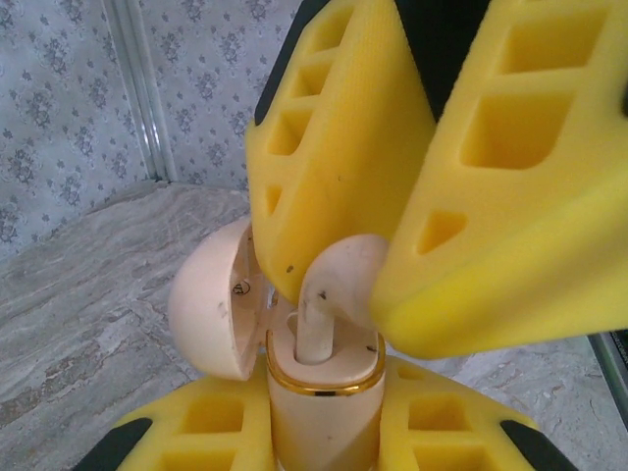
Q: What's the camera's distance to the surface at (479,415)? A rough figure will do.
A: 6 cm.
Q: how far away is the earbud near (343,275) from the camera in this shot
A rough figure will do.
A: 6 cm.
Q: How far is the case near (319,407) from where the picture was taken? A rough figure will do.
A: 6 cm.
Q: Is the surface at (448,335) farther from the camera than the surface at (68,178)?
A: No.
Q: Camera-to-lid near (211,309) range? A rough figure will do.
A: 6 cm.
Q: Which of these two is further from the camera: the surface at (58,82), the surface at (436,368)?
A: The surface at (58,82).
Q: Find the real distance, not the image one, between the lid near (211,309) and the case near (319,407). A rough figure will do.
A: 2 cm.
